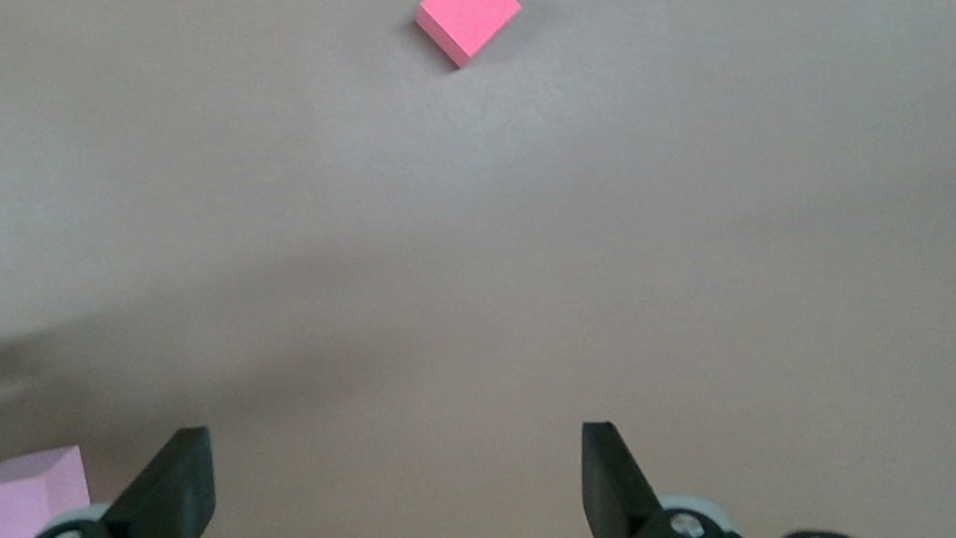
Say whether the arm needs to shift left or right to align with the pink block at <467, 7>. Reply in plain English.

The side of the gripper that the pink block at <467, 7> is on is the right.

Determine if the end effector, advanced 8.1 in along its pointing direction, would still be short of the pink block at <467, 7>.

yes

